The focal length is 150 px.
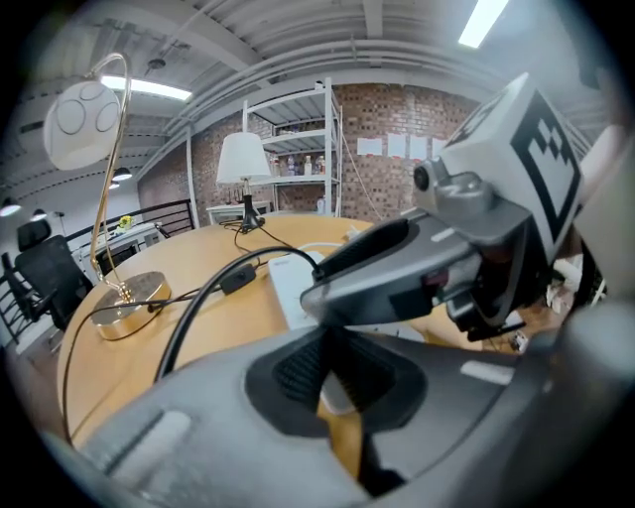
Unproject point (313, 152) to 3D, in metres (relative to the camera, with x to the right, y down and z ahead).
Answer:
(-0.109, -1.251, 1.666)

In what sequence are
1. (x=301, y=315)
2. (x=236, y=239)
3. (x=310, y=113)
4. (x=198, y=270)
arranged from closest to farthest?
(x=301, y=315)
(x=198, y=270)
(x=236, y=239)
(x=310, y=113)

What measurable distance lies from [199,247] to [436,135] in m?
2.34

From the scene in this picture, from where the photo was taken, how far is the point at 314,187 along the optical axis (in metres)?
1.83

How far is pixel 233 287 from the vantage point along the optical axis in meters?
0.19

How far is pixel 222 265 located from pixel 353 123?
79.96 inches

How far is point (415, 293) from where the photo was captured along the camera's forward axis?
65 millimetres

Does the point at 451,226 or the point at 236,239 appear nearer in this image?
the point at 451,226

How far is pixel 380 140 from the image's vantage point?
1.44 m

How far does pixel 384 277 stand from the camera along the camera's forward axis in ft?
0.22

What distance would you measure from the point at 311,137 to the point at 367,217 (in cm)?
113.3

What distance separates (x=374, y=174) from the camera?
1.61 meters

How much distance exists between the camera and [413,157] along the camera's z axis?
1.41 m

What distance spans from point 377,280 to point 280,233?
44.7 centimetres

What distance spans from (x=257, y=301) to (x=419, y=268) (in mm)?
183

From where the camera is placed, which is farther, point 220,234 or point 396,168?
point 396,168

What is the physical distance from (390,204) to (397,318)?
191.3cm

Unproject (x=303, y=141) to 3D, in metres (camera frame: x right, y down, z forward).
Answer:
(-0.185, -1.096, 1.273)

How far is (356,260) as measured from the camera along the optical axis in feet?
0.41

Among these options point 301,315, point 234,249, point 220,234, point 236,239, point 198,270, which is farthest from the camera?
point 220,234

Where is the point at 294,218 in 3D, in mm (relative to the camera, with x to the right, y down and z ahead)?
(-137, -165, 722)

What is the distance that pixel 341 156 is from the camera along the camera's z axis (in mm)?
1588

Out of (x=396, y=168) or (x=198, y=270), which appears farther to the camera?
(x=396, y=168)
